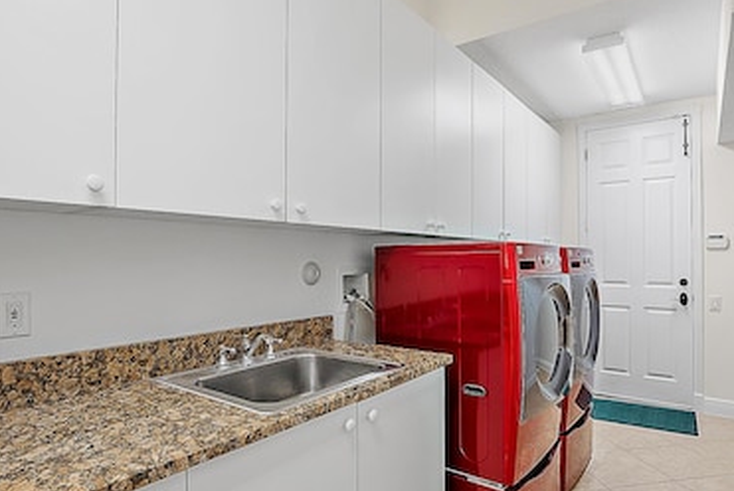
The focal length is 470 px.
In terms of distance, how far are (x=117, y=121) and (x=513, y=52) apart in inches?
104

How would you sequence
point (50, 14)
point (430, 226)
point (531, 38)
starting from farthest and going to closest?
point (531, 38) → point (430, 226) → point (50, 14)

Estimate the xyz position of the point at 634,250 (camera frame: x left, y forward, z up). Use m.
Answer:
(-2.36, 4.09, -0.05)

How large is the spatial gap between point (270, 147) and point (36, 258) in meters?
0.70

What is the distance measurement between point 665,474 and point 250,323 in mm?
2571

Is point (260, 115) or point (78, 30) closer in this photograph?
point (78, 30)

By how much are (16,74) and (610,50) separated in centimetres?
314

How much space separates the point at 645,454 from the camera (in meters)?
2.93

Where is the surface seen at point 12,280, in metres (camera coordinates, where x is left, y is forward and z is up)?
(0.91, 1.22, -0.09)

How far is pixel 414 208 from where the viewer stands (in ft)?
6.82

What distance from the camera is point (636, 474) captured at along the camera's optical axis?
8.71 ft

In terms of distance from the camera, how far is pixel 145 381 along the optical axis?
143cm

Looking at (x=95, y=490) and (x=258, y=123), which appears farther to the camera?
(x=258, y=123)

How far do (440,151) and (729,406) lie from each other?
131 inches

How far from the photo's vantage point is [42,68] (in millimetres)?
976

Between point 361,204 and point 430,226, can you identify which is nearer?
point 361,204

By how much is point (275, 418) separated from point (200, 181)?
0.64m

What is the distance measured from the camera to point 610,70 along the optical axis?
3.29 m

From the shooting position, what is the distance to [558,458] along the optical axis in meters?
2.25

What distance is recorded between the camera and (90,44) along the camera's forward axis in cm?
105

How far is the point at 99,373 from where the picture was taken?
4.41 ft

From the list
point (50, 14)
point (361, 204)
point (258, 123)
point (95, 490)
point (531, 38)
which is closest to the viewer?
point (95, 490)

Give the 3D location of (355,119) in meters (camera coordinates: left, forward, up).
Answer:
(0.04, 1.75, 0.46)
